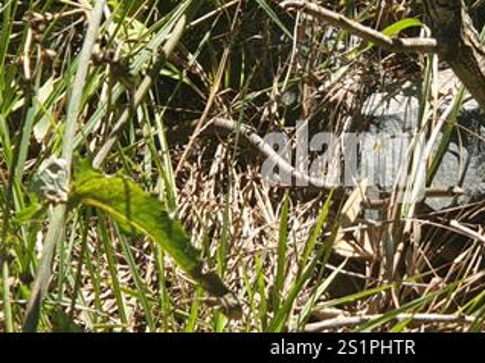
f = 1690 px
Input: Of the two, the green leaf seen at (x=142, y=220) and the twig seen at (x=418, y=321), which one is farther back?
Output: the twig
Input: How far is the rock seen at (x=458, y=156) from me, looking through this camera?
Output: roughly 1.40m
